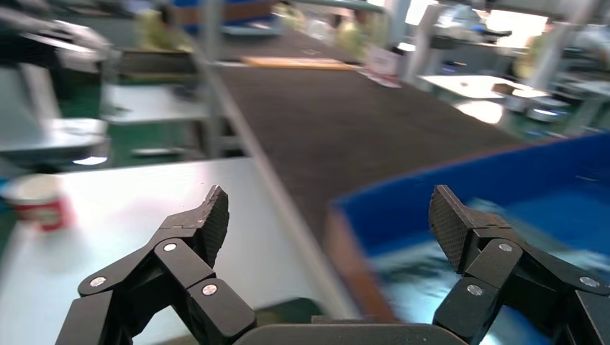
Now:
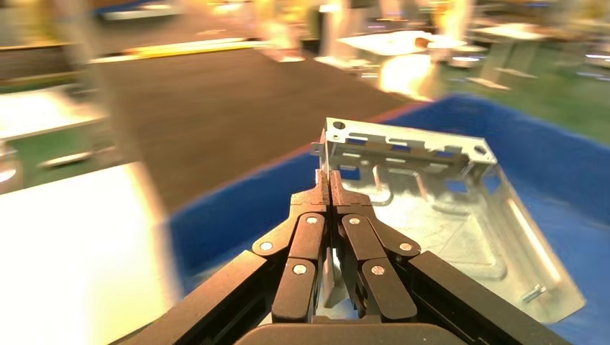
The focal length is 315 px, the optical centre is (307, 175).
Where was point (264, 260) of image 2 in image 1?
on the gripper
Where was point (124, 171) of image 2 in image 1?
[222, 164]
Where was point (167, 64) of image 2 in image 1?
[276, 74]
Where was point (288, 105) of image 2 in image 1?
[397, 125]
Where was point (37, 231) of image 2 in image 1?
[149, 204]
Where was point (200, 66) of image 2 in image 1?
[305, 80]
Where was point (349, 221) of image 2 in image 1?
on the gripper
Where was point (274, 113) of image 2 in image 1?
[384, 130]
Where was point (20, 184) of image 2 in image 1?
[111, 166]
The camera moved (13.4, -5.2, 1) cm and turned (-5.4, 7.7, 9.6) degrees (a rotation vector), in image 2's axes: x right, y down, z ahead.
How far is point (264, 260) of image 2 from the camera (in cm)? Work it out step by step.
Match in image 1: it moves with the camera, so can't triangulate
Depth by eye ≈ 9.3 cm
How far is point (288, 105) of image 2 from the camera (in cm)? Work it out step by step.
Match in image 1: (397, 125)
Lens distortion: small
With the camera's turn undone = (397, 125) rotated by (5.4, -7.7, -9.6) degrees = (342, 85)
Parallax in x = 342 − 288 = 54 px
Pixels from centre = 342 − 307 = 35 px
Depth = (focal length × move right − pixels from centre × move ahead) ÷ parallax = (315 × 13.4 − 35 × 1) ÷ 54 = (4221 − 35) ÷ 54 = 4186 ÷ 54 = 77.5 cm
